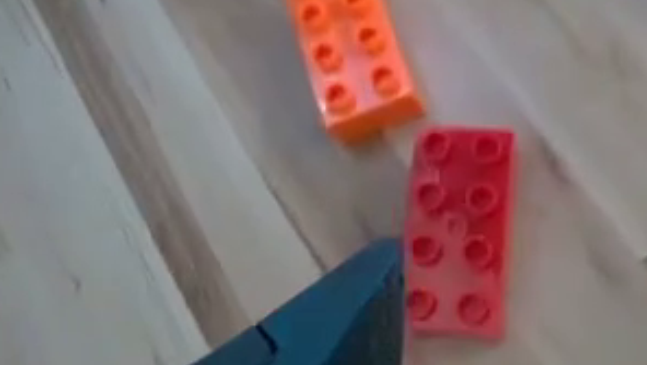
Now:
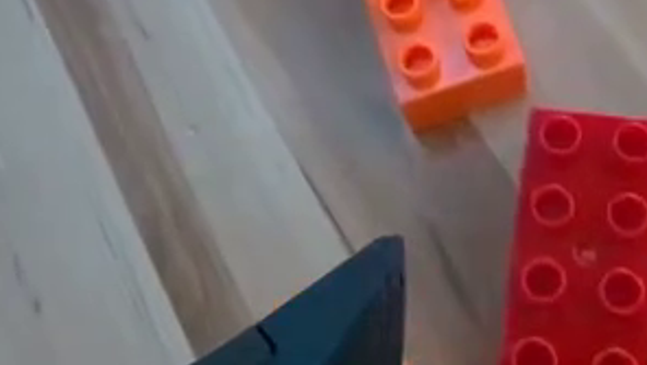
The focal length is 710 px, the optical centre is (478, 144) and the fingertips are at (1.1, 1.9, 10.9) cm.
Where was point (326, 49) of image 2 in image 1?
[277, 86]
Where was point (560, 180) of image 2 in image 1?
[434, 177]
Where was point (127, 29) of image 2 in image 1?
[132, 78]
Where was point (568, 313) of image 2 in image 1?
[441, 269]
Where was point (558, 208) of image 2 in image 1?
[433, 197]
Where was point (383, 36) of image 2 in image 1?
[314, 76]
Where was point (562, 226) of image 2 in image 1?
[436, 209]
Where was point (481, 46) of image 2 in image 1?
[382, 82]
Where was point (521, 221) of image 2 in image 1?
[408, 207]
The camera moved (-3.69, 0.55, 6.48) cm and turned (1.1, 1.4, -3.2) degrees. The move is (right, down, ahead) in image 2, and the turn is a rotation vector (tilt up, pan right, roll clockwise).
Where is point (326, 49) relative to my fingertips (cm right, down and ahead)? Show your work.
Match in image 1: (277, 86)
Lens distortion: small
With the camera's turn undone = (277, 86) rotated by (-1.1, -1.4, 3.2) degrees = (262, 88)
Parallax in x = 262 - 326 = -64 px
Pixels from centre = 262 - 478 = -216 px
Depth = (focal length * move right - pixels from centre * move ahead) / parallax = (710 * (-3.69) - (-216) * 6.48) / (-64) = (-2619.9 - (-1399.68)) / (-64) = -1220.22 / (-64) = 19.1 cm
Right of the camera = (x - centre x) * depth / focal length = (326 - 478) * 19.1 / 710 = -4.1 cm
Down from the camera = (y - centre y) * depth / focal length = (49 - 144) * 19.1 / 710 = -2.6 cm
From the fingertips = (right, down, depth) - fingertips = (-4.1, -2.6, 19.1) - (1.1, 1.9, 10.9) = (-5.2, -4.5, 8.2) cm
Would closing now pinch that exact spot? no
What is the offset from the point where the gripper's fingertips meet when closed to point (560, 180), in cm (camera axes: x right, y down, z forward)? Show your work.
Match in image 1: (434, 177)
Lens distortion: small
With the camera's turn undone = (434, 177) rotated by (-1.1, -1.4, 3.2) degrees = (414, 188)
Parallax in x = 414 - 560 = -146 px
Pixels from centre = 414 - 478 = -64 px
Depth = (focal length * move right - pixels from centre * move ahead) / parallax = (710 * (-3.69) - (-64) * 6.48) / (-146) = (-2619.9 - (-414.72)) / (-146) = -2205.18 / (-146) = 15.1 cm
Right of the camera = (x - centre x) * depth / focal length = (560 - 478) * 15.1 / 710 = 1.7 cm
Down from the camera = (y - centre y) * depth / focal length = (180 - 144) * 15.1 / 710 = 0.8 cm
From the fingertips = (right, down, depth) - fingertips = (1.7, 0.8, 15.1) - (1.1, 1.9, 10.9) = (0.6, -1.1, 4.2) cm
Would closing now pinch that exact spot? no
